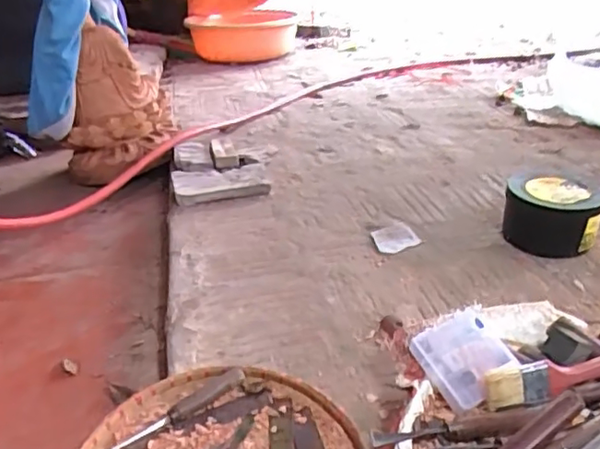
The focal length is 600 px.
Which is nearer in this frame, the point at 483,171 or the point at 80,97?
the point at 483,171

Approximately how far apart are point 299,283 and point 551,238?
374mm

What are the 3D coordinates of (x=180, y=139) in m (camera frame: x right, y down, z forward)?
(-0.297, -0.211, 1.472)

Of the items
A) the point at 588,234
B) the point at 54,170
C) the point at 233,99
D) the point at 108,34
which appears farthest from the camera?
the point at 233,99

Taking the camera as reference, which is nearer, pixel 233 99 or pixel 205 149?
pixel 205 149

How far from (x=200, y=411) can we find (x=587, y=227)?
62.7 centimetres

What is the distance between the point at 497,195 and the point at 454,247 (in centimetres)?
19.8

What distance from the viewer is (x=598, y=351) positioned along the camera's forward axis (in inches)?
24.76

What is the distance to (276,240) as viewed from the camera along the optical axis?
3.402 ft

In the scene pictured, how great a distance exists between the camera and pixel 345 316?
2.727 ft

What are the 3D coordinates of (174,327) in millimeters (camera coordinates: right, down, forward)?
(-176, 144, 838)

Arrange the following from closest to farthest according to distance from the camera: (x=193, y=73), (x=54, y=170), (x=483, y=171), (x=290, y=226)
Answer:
(x=290, y=226)
(x=483, y=171)
(x=54, y=170)
(x=193, y=73)

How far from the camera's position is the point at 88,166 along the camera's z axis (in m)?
1.45

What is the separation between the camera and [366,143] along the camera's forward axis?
1.41m

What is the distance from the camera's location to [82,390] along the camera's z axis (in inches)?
31.20

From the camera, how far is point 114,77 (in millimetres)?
1382

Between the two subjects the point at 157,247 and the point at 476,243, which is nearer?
the point at 476,243

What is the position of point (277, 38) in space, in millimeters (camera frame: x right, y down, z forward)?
(-85, -711, 2285)

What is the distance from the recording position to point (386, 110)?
1.60 meters

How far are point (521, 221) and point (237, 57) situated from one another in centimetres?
171.1

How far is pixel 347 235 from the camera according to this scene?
3.360ft

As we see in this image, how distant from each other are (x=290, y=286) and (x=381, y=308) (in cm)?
13.9

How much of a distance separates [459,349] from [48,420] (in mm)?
509
